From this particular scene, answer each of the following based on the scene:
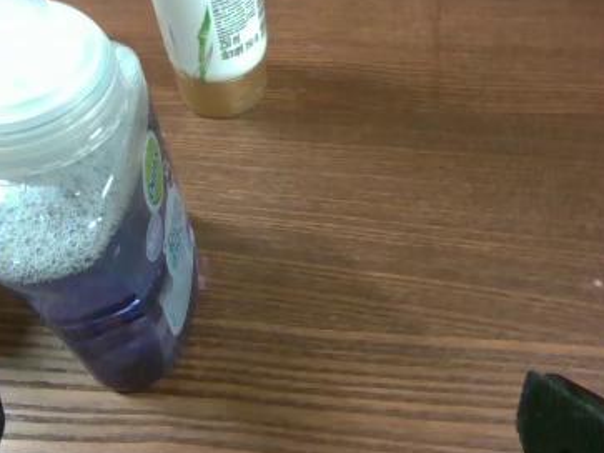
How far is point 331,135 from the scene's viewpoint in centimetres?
26.9

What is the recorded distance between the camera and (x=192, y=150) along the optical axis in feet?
0.866

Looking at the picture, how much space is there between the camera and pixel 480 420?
0.198 meters

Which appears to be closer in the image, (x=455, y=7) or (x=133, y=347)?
(x=133, y=347)

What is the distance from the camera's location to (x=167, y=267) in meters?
0.168

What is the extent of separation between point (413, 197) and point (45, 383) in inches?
6.75

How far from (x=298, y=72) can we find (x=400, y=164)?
80 mm

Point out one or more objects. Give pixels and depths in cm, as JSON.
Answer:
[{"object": "bottle", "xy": [80, 200], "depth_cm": 12.6}, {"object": "tube", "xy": [200, 0], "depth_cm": 21.7}]

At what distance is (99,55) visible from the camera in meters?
0.119

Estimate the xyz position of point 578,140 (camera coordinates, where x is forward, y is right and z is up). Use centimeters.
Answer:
(26.5, 13.3, 4.2)

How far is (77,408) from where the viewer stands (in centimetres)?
19.9

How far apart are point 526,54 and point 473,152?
81 millimetres

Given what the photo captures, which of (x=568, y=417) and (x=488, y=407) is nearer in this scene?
(x=568, y=417)

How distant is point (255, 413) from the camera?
0.652ft

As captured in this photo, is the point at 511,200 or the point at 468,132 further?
the point at 468,132

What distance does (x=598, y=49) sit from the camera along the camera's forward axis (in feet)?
0.986

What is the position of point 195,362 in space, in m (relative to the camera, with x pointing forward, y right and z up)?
(0.208, -0.041, -0.052)

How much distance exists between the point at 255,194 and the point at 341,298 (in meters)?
0.065
